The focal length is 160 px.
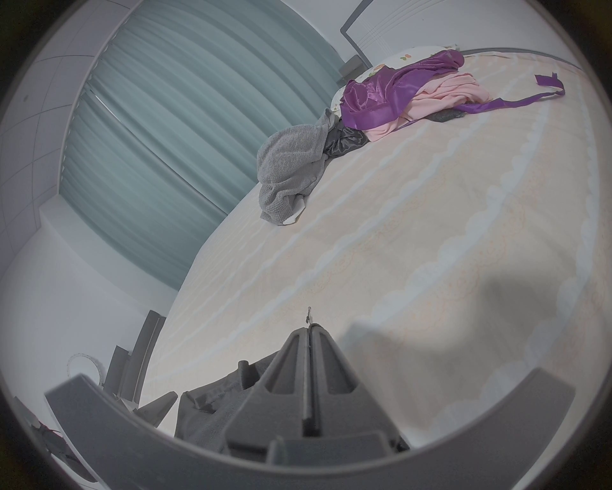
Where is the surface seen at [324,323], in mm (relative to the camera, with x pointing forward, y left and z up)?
(123, -15, -62)

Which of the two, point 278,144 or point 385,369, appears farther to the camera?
point 278,144

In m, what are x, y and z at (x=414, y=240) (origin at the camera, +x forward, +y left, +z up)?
(0.111, -0.082, 0.004)

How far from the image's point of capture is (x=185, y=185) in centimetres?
127.4

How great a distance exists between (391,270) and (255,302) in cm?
17.0

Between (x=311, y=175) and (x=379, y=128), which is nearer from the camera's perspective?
(x=379, y=128)

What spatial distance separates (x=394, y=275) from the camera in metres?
0.108

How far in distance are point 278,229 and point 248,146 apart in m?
1.268

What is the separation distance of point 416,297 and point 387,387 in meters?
0.056

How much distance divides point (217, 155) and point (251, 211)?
1.026 meters

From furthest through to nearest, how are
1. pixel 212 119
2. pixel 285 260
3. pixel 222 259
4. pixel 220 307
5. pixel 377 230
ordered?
1. pixel 212 119
2. pixel 222 259
3. pixel 220 307
4. pixel 285 260
5. pixel 377 230

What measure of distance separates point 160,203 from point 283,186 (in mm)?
1788

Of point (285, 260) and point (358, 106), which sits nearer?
point (285, 260)

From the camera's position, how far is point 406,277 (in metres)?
0.101

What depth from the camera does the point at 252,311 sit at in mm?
200

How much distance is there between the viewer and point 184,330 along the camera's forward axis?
370 mm

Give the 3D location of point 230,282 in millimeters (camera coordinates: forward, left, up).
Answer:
(314, 153, -75)

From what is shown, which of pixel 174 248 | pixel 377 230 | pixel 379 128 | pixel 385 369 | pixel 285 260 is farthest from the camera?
pixel 174 248

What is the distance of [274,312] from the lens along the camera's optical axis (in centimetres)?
17.2

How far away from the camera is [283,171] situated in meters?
0.282

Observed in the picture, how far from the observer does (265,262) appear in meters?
0.256

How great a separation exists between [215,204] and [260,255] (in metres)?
1.449

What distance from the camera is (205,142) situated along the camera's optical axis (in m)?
1.104
